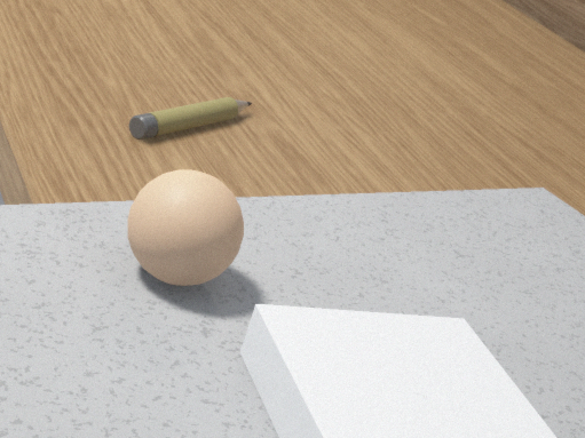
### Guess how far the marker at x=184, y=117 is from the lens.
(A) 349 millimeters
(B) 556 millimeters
B

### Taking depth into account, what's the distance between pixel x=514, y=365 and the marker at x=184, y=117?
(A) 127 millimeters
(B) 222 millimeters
B

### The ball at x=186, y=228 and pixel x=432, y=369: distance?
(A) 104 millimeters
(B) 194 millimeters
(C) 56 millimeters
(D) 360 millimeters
A

